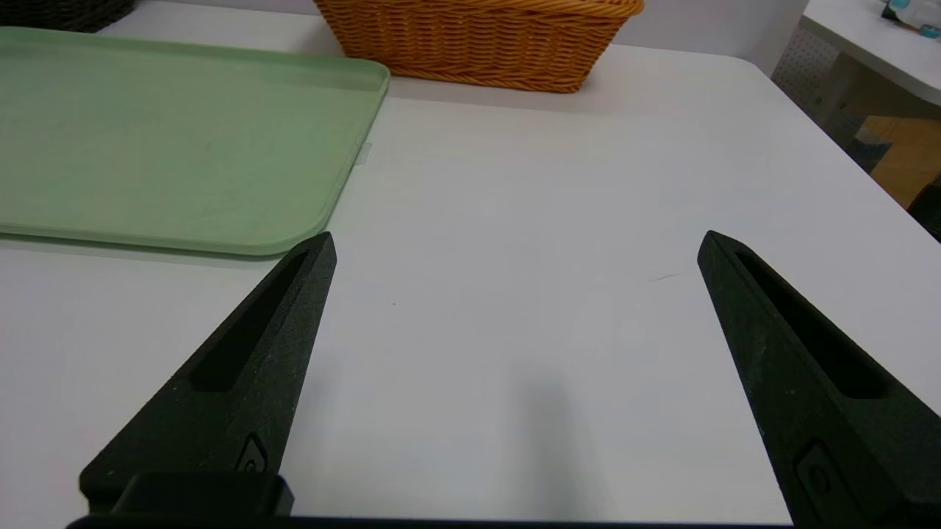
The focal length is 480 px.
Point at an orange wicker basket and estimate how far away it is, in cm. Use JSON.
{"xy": [524, 45], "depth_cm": 40.8}
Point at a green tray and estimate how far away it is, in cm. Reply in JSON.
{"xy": [181, 144], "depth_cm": 33.3}
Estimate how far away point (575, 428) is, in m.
0.20
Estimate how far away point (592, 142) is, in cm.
38.3
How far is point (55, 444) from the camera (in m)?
0.18
